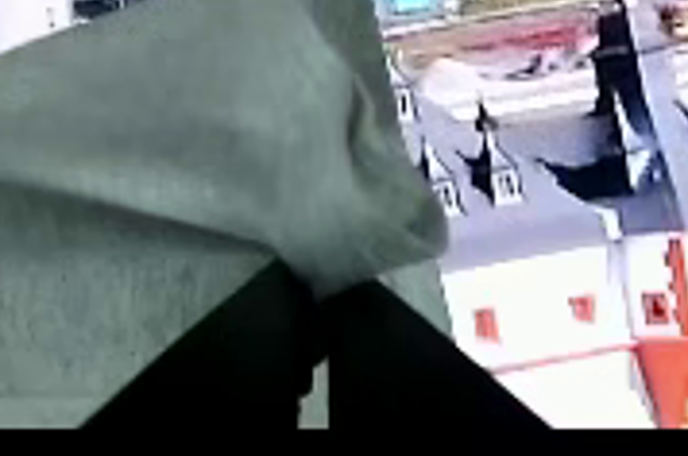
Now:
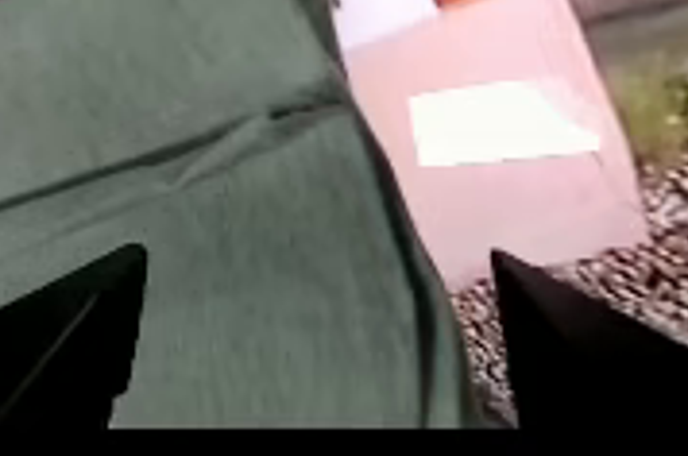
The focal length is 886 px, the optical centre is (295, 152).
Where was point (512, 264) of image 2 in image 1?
on the gripper
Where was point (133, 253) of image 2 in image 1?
on the gripper
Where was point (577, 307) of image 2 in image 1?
on the gripper
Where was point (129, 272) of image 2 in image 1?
on the gripper
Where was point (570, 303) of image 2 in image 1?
on the gripper
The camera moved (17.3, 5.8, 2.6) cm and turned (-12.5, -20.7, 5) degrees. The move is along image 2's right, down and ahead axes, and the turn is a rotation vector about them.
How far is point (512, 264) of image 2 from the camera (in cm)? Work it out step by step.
Match in image 1: it moves with the camera, so can't triangulate
Depth ≈ 18.7 cm
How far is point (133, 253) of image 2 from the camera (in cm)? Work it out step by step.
Match in image 1: it moves with the camera, so can't triangulate
Depth ≈ 19.6 cm
